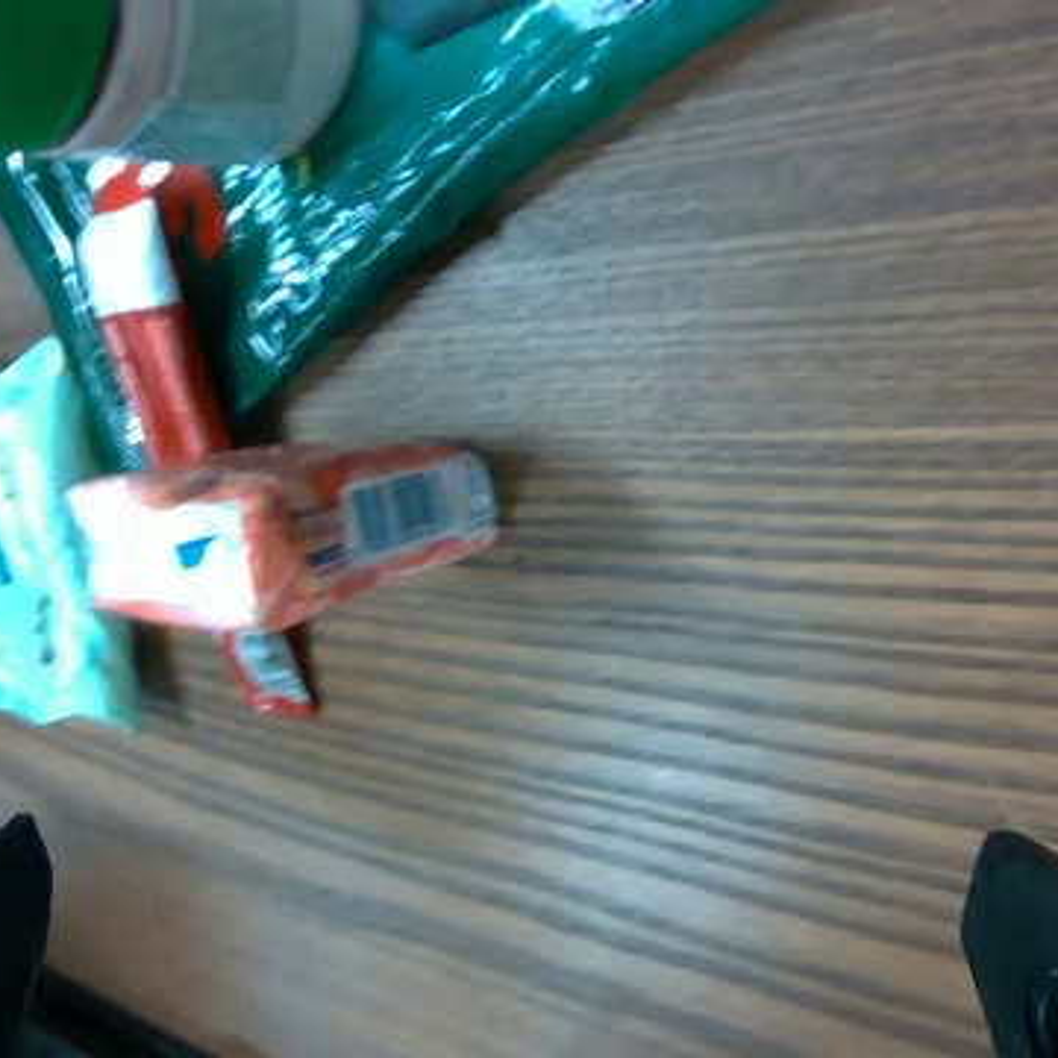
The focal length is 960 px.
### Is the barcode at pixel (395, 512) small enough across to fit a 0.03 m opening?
yes

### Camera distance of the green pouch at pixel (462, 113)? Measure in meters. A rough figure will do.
0.19 m

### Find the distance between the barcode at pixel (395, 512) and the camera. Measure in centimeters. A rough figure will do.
19 cm

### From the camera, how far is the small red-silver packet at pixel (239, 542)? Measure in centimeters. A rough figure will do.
17 cm

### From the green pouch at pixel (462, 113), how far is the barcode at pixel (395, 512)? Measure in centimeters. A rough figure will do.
8 cm

